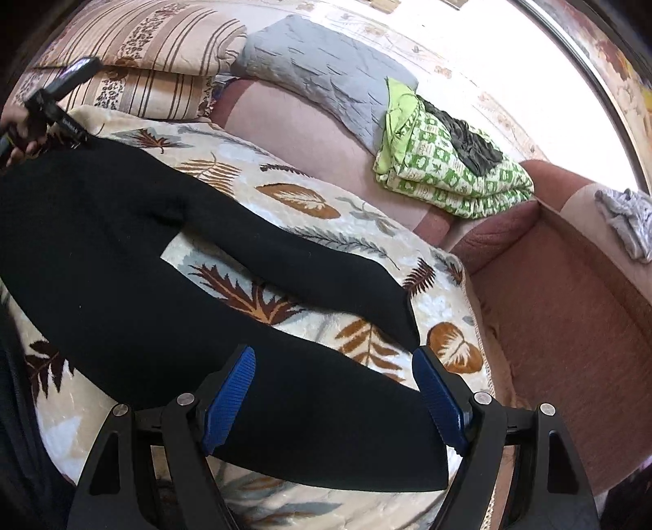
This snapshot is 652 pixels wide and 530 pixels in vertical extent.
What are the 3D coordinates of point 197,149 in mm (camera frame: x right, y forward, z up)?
(-255, 376, 250)

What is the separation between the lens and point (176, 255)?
8.39 inches

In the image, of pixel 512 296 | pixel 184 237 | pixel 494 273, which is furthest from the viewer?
pixel 494 273

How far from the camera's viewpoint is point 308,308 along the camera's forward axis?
0.858 feet

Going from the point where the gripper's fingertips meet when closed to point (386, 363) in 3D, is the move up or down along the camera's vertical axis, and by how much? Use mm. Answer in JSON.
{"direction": "down", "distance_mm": 53}

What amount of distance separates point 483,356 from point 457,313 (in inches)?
4.02

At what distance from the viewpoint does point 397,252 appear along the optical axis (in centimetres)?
48.8

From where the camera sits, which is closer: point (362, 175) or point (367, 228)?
point (367, 228)

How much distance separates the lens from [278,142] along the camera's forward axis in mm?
594

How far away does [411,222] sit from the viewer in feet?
2.170

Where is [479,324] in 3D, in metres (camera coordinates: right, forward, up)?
(0.332, 0.488, -0.097)

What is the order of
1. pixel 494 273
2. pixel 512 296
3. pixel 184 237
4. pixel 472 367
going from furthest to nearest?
pixel 494 273 > pixel 512 296 > pixel 472 367 > pixel 184 237

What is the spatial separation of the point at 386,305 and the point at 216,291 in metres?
0.180

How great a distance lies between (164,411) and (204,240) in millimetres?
221

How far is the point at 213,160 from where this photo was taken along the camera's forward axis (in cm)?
37.7

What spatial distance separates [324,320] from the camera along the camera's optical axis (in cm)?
25.1

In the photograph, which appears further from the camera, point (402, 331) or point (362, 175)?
point (362, 175)

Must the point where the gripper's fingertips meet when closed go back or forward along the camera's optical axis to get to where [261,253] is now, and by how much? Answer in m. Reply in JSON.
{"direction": "forward", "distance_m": 0.112}

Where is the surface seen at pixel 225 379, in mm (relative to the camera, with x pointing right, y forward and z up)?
(-42, 86, -38)

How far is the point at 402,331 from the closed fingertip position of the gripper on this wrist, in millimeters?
180

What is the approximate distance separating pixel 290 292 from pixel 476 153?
617 mm

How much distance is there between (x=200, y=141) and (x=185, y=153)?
8.6 cm

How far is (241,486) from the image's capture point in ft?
0.384

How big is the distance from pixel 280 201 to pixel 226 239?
19.2cm

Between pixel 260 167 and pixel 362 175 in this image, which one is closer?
pixel 260 167

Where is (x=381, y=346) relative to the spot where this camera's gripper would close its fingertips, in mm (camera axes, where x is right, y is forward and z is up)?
(54, 140, -36)

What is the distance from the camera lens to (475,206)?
1.975 feet
